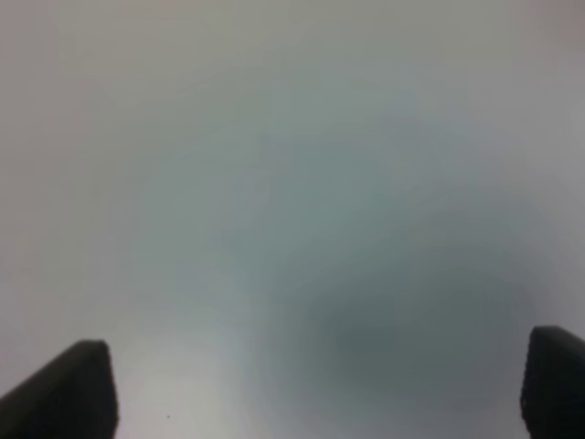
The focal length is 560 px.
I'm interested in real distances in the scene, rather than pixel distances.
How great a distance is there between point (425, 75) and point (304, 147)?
91 mm

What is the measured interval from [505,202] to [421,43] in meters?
0.114

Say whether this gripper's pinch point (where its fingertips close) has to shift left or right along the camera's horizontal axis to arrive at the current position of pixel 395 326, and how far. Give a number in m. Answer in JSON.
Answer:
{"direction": "right", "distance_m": 0.055}

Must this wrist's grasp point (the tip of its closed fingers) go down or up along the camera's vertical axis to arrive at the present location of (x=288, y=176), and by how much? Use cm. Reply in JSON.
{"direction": "up", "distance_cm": 5.6}

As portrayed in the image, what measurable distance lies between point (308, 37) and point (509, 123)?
13.7 cm

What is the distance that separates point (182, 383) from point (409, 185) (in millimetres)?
175

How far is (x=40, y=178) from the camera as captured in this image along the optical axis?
12.84 inches

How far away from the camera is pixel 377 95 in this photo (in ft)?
1.146

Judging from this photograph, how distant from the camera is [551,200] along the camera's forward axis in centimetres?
34.1

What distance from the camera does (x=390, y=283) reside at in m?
0.325

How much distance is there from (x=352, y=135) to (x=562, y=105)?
0.136 meters

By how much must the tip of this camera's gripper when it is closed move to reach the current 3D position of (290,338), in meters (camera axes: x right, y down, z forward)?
(-0.005, 0.037, 0.195)

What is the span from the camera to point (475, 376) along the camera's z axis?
1.037ft

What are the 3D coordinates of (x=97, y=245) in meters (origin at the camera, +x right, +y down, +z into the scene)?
(-0.113, 0.014, 0.320)

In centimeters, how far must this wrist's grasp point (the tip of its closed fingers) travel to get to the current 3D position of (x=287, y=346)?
19.8

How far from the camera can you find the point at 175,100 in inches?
13.43

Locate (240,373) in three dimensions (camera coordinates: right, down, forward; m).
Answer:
(-0.030, 0.085, 0.310)

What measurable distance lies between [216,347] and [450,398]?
0.133m

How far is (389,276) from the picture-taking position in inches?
12.83

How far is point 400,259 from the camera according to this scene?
1.078 ft

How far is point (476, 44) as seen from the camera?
14.19 inches

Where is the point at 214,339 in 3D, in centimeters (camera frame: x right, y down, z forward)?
(-4.5, 6.7, 31.3)
